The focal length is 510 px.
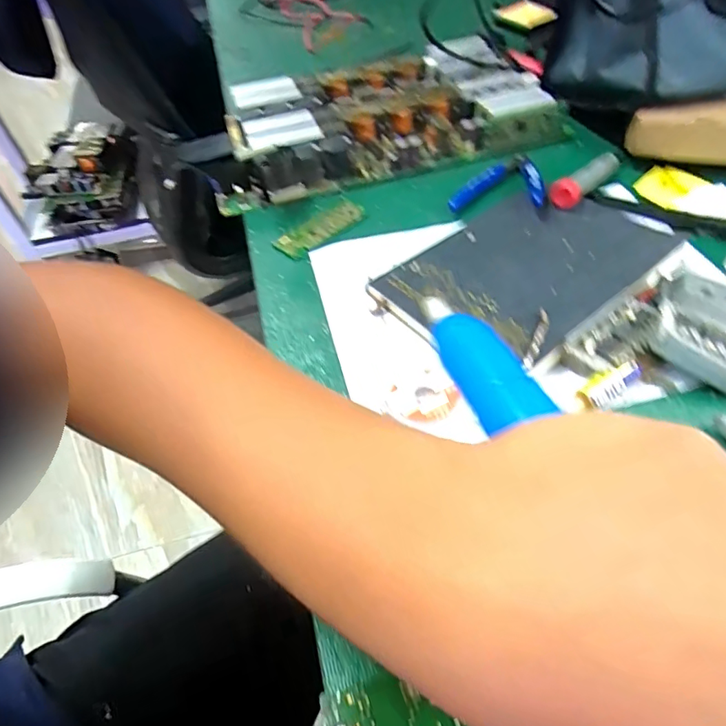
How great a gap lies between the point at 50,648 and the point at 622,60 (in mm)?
747

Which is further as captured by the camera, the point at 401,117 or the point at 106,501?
the point at 106,501

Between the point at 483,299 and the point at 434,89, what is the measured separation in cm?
31.8

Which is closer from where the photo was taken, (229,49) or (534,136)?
(534,136)

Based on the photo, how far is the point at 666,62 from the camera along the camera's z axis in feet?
1.489

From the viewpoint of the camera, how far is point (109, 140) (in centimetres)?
158.7

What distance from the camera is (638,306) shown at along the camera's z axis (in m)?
0.345

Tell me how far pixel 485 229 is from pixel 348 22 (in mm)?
541

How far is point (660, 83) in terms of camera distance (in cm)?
44.9

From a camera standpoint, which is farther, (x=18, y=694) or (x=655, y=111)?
(x=655, y=111)

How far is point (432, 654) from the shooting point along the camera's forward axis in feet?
0.367

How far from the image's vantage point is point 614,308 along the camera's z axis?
0.343 metres

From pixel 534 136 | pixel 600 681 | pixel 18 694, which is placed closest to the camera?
pixel 600 681

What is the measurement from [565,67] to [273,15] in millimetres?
540

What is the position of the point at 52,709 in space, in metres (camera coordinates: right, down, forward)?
(-0.234, 0.261, 0.386)

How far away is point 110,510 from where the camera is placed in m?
1.141

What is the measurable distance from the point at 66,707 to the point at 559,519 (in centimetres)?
45.1

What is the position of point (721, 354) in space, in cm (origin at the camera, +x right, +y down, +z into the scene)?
(21.8, -0.5, 31.1)

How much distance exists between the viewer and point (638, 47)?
0.460 meters

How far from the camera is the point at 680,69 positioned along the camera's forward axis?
1.501 feet

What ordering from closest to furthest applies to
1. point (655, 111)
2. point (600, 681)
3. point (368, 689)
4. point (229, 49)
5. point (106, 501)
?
point (600, 681), point (368, 689), point (655, 111), point (229, 49), point (106, 501)

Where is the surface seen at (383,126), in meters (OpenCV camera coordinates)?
(0.021, -0.244, 0.527)

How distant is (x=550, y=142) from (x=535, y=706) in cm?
55.1
